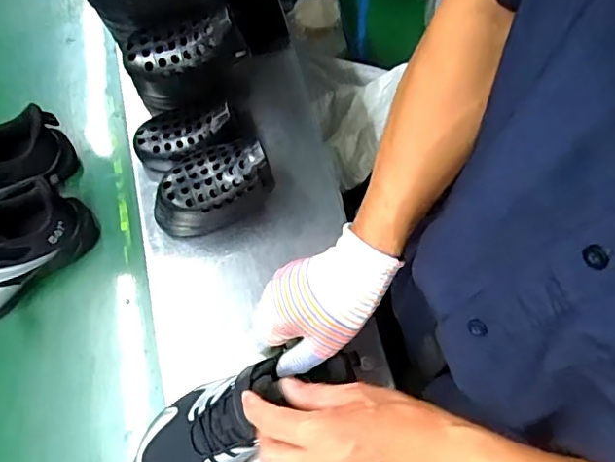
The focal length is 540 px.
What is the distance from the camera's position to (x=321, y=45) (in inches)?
55.84

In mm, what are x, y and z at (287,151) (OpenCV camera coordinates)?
(-27, -100, 677)

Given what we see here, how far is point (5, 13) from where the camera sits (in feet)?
2.540

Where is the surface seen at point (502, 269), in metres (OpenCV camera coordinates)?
(0.107, 0.021, 0.313)

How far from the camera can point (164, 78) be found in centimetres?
58.1

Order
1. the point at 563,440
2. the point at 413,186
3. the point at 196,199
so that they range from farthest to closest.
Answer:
the point at 196,199, the point at 413,186, the point at 563,440

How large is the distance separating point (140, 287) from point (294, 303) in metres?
0.244

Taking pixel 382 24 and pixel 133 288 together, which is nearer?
pixel 133 288

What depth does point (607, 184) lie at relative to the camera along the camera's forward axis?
0.240 m

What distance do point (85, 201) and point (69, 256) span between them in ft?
0.255

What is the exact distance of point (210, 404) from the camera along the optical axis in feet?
1.599

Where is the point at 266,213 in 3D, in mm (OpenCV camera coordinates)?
(-50, -20, 634)

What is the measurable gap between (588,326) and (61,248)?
527 mm

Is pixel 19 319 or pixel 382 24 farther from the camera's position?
pixel 382 24

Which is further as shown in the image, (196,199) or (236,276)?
(236,276)

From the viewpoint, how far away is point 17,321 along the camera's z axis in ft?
1.953

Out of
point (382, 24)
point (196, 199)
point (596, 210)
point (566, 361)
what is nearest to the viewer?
point (596, 210)

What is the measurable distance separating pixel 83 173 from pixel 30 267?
146 mm

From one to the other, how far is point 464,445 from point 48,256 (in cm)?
46.9

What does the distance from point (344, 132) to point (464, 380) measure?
758 mm

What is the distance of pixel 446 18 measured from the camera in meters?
0.394

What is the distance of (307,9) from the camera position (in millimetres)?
1335

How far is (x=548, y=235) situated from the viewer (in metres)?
0.277
